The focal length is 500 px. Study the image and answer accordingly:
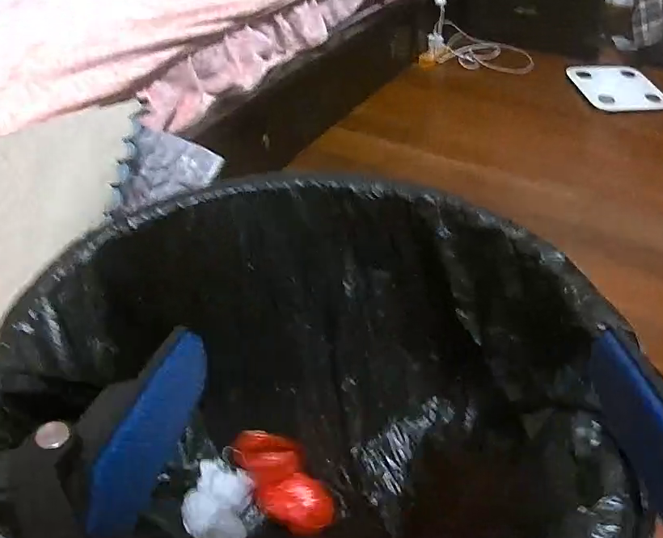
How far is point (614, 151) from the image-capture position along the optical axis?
1.108 meters

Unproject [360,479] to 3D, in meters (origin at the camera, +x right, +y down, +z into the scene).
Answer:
(0.017, 0.153, 0.335)

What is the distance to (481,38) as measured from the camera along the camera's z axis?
5.432 ft

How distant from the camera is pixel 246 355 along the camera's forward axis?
359mm

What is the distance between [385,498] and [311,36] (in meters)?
1.093

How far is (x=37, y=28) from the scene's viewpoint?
0.752 meters

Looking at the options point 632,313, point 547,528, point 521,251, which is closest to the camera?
point 547,528

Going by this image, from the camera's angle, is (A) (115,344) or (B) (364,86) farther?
(B) (364,86)

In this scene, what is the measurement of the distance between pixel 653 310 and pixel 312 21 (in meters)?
1.015

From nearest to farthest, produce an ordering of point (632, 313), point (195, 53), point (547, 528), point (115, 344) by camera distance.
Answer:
point (547, 528) < point (115, 344) < point (632, 313) < point (195, 53)

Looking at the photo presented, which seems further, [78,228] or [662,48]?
[662,48]

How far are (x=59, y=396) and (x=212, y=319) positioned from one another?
13.2 cm

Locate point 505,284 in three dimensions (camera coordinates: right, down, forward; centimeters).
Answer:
(10.3, 1.1, 28.3)

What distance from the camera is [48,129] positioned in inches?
19.24

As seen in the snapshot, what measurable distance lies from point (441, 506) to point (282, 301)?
176 millimetres

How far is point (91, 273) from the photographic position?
11.48 inches

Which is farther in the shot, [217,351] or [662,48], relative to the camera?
[662,48]

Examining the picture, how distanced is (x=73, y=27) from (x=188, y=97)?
0.283m

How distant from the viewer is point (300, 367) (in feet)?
1.173

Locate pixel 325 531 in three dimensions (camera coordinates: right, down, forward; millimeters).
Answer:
(-10, 189, 321)

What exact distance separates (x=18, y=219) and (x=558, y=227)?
0.959 m

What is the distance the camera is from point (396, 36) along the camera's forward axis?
1.416m

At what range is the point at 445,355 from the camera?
13.01 inches
